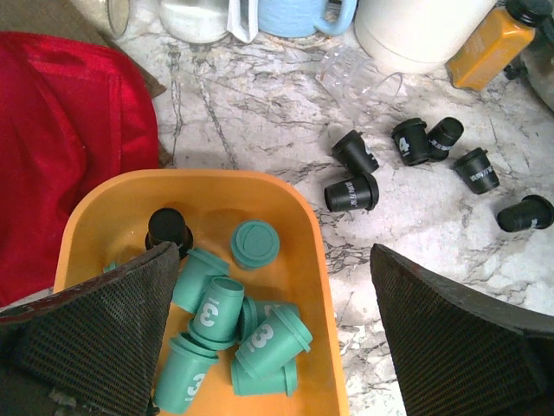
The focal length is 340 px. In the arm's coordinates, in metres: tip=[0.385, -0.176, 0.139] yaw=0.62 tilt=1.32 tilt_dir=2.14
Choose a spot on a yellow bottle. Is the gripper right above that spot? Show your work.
Yellow bottle: at (505, 34)
Where the gripper would land: (241, 291)
Offset right in the picture ~ 0.263 m
Offset up in the picture ~ 0.272 m
Picture right, in the arm's axes = (cos(yaw), sin(yaw)) = (cos(0.62), sin(0.62)) = (0.814, 0.581)
Picture up, in the arm's axes = (-sin(yaw), cos(yaw)) = (-0.581, 0.814)
Move = offset right * picture right + offset up * picture up = 0.263 * (0.814, 0.581) + 0.272 * (-0.581, 0.814) = (0.056, 0.374) m
Goal = tip + move = (0.385, -0.176) + (0.056, 0.374) = (0.441, 0.198) m
Distance to move = sqrt(0.056**2 + 0.374**2) = 0.378 m
Lined up (within 0.02 m)? 0.378 >= 0.02, so no
